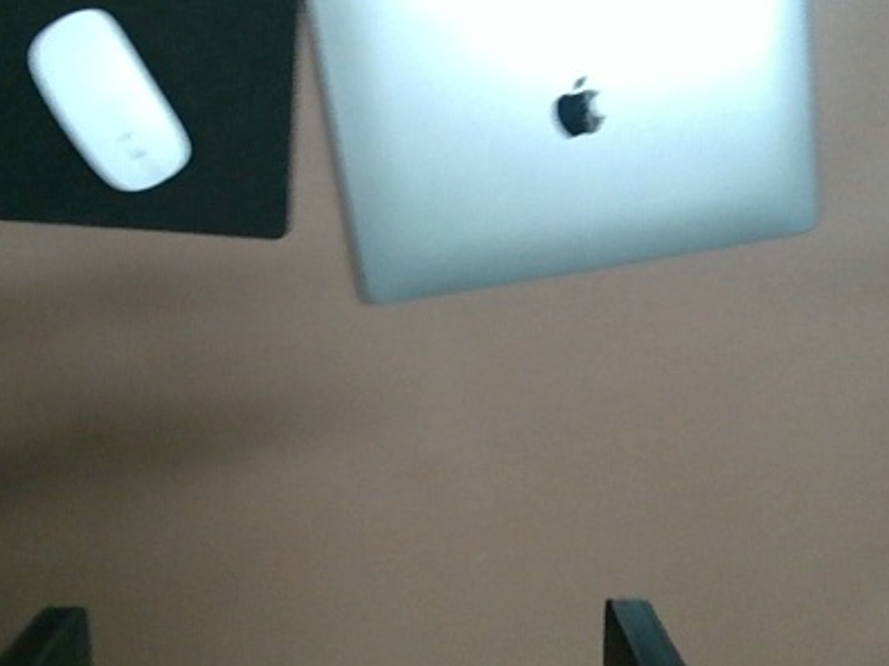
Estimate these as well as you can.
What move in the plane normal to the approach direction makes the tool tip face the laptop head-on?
11.1 cm to the right and 14.8 cm up
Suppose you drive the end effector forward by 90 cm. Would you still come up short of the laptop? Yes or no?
No
